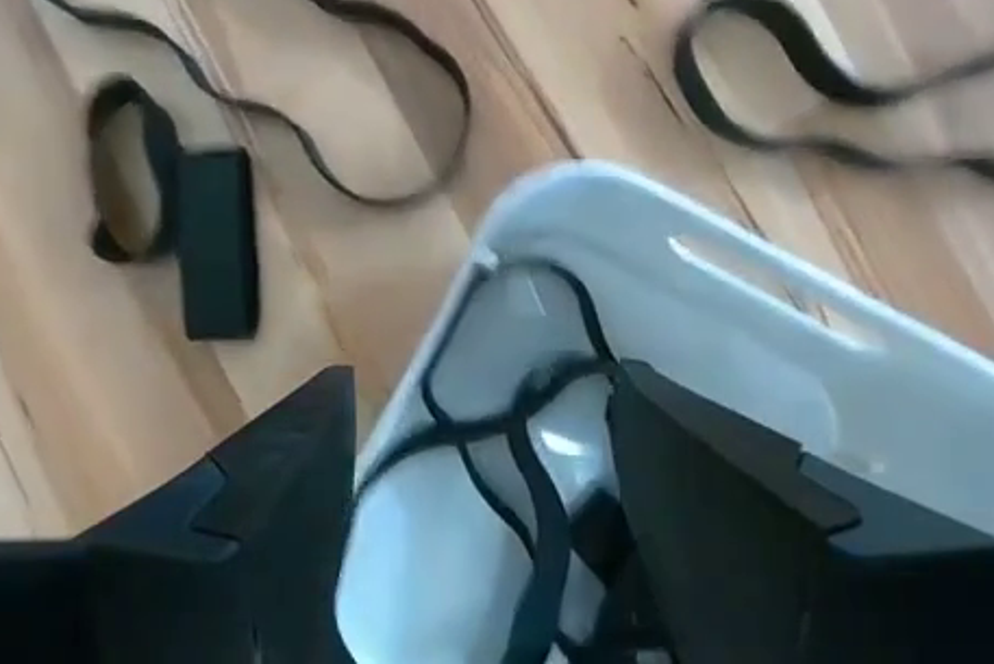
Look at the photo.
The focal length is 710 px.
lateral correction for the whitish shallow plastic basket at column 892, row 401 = right
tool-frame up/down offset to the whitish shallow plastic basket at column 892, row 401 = down: 0.058 m
